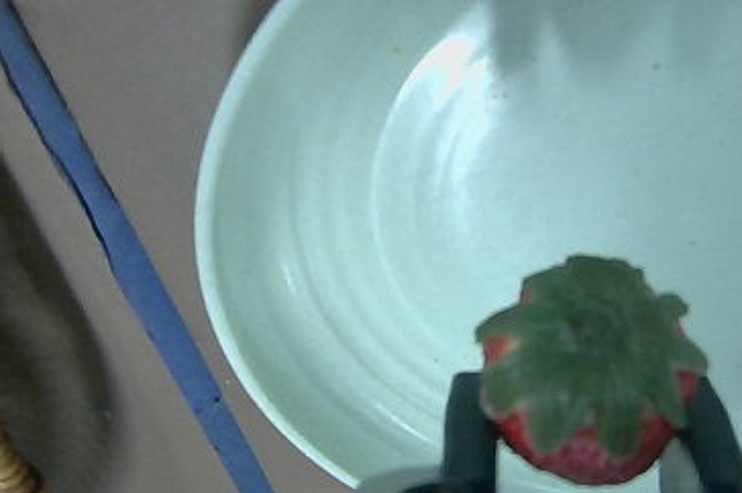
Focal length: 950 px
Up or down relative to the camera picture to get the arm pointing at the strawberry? Up
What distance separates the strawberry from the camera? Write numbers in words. Fourteen centimetres
